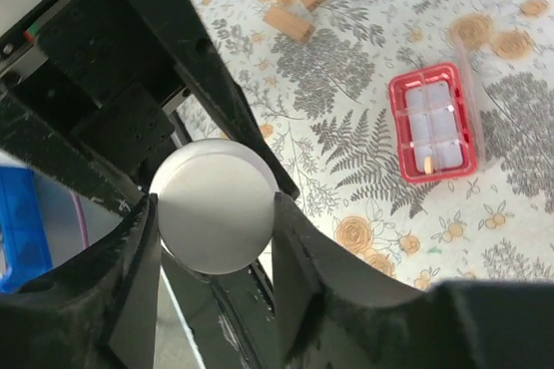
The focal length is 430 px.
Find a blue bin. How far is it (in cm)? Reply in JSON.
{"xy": [17, 216], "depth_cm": 79.5}
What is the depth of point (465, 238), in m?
0.395
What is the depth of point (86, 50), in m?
0.179
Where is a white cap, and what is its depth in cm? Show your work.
Pixel: (214, 184)
Edge pixels: (214, 140), (214, 273)
Apparent size = 273 - 140 = 133 px
Physical size ≈ 4.4 cm
Depth = focal length × physical size / apparent size = 430 × 4.4 / 133 = 14.2 cm
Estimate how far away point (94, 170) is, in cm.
18.3
